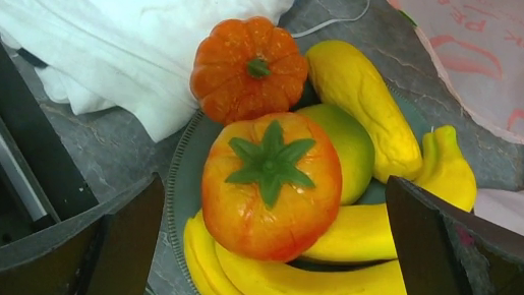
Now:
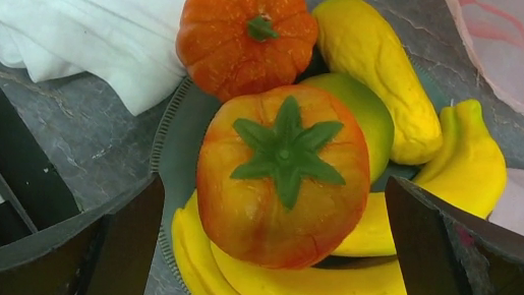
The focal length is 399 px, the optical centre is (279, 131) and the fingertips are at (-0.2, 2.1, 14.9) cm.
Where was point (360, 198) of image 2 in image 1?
[331, 200]
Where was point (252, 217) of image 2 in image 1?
[242, 214]
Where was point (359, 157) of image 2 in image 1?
[329, 167]
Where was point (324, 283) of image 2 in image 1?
[309, 279]
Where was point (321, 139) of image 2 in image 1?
[297, 153]
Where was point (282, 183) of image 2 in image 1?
[265, 187]
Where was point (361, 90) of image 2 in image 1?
[344, 117]
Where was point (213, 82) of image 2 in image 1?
[219, 112]
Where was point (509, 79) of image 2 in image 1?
[488, 107]
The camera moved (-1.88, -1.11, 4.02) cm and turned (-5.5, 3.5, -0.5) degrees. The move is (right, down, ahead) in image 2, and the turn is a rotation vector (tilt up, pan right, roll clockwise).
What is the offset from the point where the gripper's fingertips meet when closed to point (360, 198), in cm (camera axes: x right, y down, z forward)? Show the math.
Same point in image 1: (331, 200)
Lens distortion: small
Without the rotation = (331, 200) rotated by (5.5, -3.5, 0.5) degrees = (305, 161)
Disparity in x = 305 − 360 = -55 px
Pixels from centre = 305 − 279 = 26 px
Depth = (focal length × move right − pixels from centre × move ahead) / disparity = (399 × (-1.88) − 26 × 4.02) / (-55) = (-750.12 − 104.52) / (-55) = -854.64 / (-55) = 15.5 cm
Right of the camera = (x − centre x) × depth / focal length = (360 − 279) × 15.5 / 399 = 3.1 cm
Down from the camera = (y − centre y) × depth / focal length = (198 − 131) × 15.5 / 399 = 2.6 cm
Offset = (right, down, depth) − fingertips = (3.1, 2.6, 15.5) − (-0.2, 2.1, 14.9) = (3.3, 0.5, 0.6) cm
Between the fingers? maybe
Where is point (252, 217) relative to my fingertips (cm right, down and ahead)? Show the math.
Same point in image 1: (242, 214)
Lens distortion: small
Without the rotation = (242, 214) rotated by (5.5, -3.5, 0.5) degrees = (217, 175)
Disparity in y = 175 − 217 = -42 px
Pixels from centre = 175 − 131 = 44 px
Depth = (focal length × move down − pixels from centre × move ahead) / disparity = (399 × (-1.11) − 44 × 4.02) / (-42) = (-442.89 − 176.88) / (-42) = -619.77 / (-42) = 14.8 cm
Right of the camera = (x − centre x) × depth / focal length = (252 − 279) × 14.8 / 399 = -1.0 cm
Down from the camera = (y − centre y) × depth / focal length = (217 − 131) × 14.8 / 399 = 3.2 cm
Offset = (right, down, depth) − fingertips = (-1.0, 3.2, 14.8) − (-0.2, 2.1, 14.9) = (-0.8, 1.1, -0.1) cm
Between the fingers? yes
